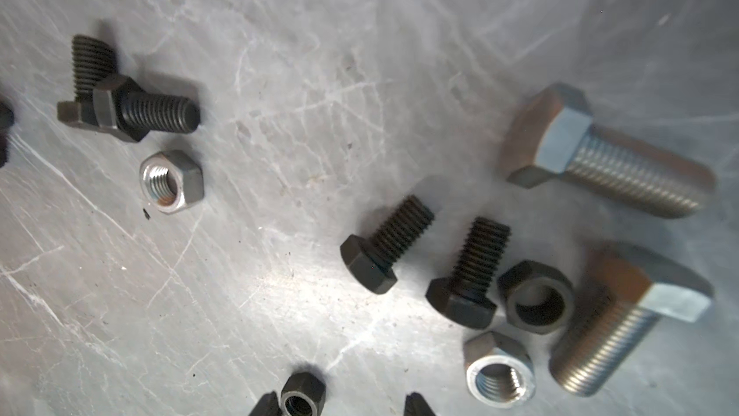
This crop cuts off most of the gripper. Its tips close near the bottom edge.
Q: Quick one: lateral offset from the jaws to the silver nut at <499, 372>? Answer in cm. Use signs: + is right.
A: 6.4
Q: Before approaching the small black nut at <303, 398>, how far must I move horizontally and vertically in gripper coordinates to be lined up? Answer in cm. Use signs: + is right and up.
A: -1.7, -4.1
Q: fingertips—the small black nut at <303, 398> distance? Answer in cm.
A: 5.6
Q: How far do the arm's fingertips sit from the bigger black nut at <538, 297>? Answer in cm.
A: 8.2
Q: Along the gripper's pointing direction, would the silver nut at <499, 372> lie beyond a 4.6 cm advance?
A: No.
